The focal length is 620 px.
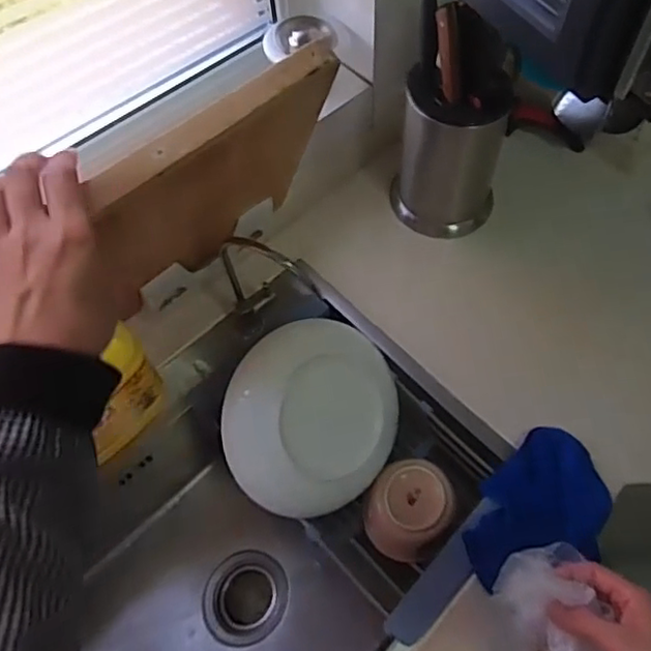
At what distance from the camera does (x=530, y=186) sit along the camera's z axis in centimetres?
104.0

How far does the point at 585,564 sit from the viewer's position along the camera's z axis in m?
0.524

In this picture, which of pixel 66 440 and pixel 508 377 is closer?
pixel 66 440

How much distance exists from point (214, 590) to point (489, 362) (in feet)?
1.888

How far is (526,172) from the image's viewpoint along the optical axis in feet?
3.385

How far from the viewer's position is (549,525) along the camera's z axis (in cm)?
70.6

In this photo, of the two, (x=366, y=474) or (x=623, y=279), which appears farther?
(x=623, y=279)

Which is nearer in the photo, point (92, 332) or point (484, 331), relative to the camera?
point (92, 332)

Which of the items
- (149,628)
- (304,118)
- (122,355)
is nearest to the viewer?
(304,118)

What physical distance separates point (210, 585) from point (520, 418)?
1.884 ft

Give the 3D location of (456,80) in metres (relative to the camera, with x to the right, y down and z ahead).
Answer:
(0.157, -0.295, 0.703)

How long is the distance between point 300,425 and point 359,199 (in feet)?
1.419

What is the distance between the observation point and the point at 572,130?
3.137 feet

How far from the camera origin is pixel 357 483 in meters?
0.767

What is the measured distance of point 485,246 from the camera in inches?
43.28

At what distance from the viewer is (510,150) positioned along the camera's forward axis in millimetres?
1022

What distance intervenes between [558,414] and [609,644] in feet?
2.227

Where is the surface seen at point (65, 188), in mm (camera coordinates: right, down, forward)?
(-155, -85, 388)

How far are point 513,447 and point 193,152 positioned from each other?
1.794 ft

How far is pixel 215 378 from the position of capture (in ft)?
2.811

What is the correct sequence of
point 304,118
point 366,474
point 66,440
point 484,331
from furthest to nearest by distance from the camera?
point 484,331 → point 366,474 → point 304,118 → point 66,440

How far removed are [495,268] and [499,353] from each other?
0.525ft

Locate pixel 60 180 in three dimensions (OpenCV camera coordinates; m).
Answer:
(-0.158, -0.090, 0.389)
